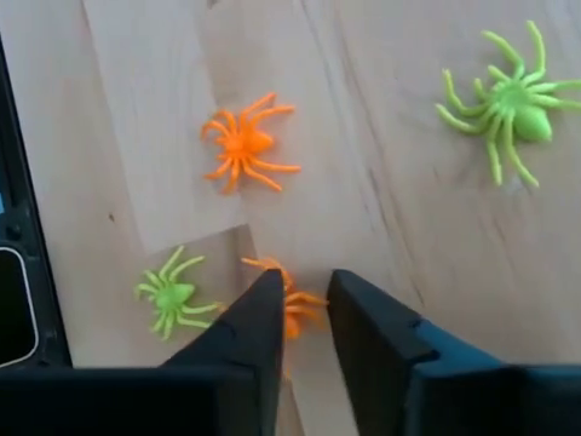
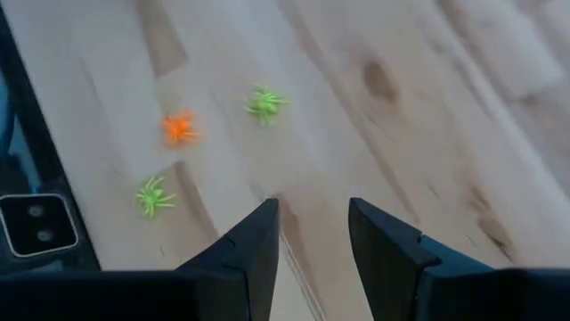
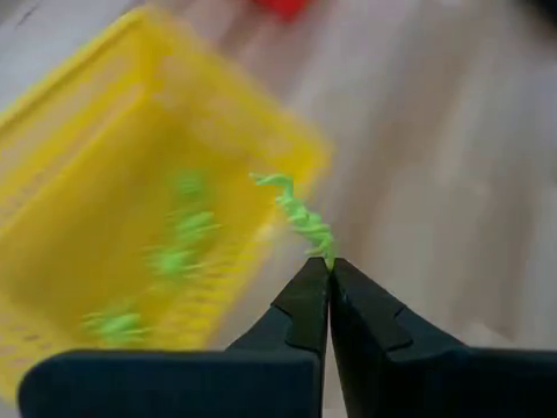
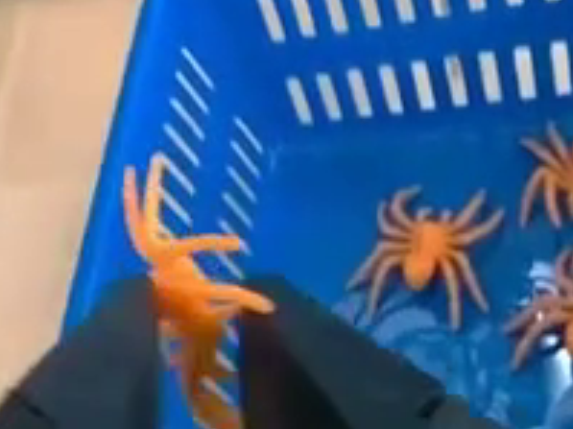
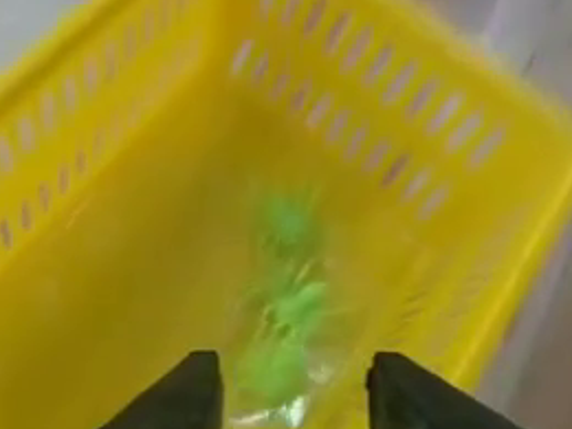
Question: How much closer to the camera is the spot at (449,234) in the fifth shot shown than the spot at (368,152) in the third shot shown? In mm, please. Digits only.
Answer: 56

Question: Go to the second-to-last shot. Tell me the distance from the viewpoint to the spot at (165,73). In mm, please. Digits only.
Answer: 189

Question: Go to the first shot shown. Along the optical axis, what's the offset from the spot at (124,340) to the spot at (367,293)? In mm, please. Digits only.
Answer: -45

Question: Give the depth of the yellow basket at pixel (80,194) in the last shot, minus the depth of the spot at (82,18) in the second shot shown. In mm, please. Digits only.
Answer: -60

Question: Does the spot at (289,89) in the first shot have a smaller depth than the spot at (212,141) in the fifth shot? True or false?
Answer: true

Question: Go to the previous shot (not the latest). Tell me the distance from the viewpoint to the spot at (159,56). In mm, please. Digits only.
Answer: 188

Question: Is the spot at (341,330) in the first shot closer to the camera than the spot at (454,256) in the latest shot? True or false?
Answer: true

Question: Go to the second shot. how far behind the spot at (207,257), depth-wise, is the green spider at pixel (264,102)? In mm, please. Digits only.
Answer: 155

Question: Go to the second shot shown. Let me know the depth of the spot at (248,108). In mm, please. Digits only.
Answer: 219

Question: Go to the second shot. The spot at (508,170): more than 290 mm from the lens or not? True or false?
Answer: false

